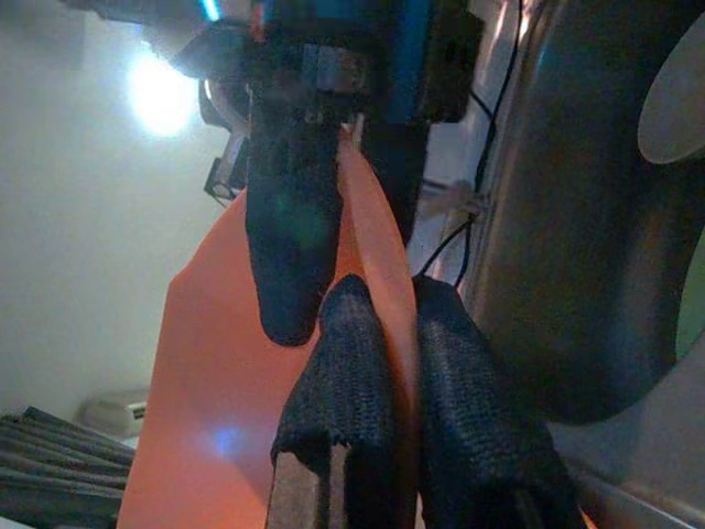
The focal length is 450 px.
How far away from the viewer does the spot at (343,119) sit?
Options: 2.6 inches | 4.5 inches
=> 4.5 inches
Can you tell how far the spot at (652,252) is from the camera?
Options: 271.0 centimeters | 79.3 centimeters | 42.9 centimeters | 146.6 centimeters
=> 42.9 centimeters
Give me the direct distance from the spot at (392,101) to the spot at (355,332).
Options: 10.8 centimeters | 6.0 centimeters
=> 6.0 centimeters
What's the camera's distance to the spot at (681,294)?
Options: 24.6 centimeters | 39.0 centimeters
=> 39.0 centimeters
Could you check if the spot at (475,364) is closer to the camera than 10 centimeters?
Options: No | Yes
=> Yes
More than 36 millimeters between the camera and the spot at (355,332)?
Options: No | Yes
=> Yes
